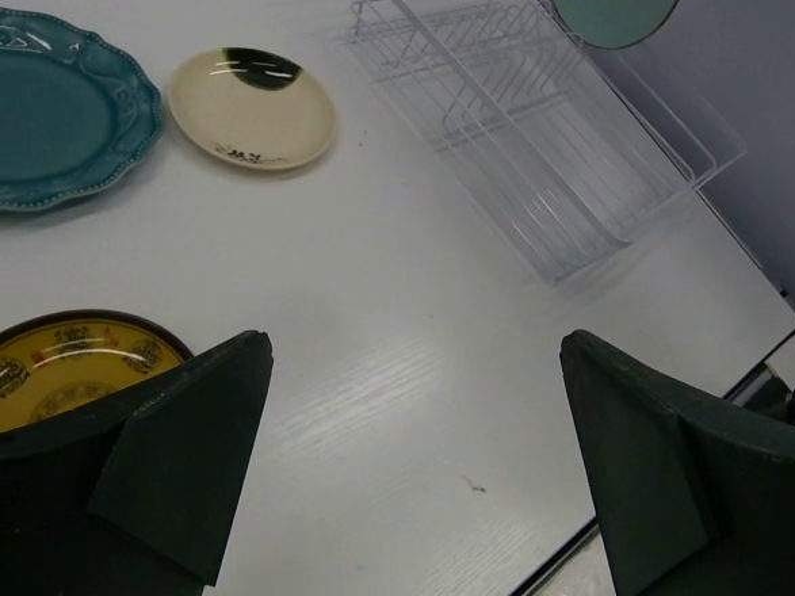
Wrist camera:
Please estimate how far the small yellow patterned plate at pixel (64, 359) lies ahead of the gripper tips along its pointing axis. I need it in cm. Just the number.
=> 9.1
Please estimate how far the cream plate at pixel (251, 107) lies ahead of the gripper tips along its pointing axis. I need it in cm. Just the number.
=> 36.5
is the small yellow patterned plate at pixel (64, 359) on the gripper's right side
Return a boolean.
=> false
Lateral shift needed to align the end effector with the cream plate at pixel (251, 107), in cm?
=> left 17.1
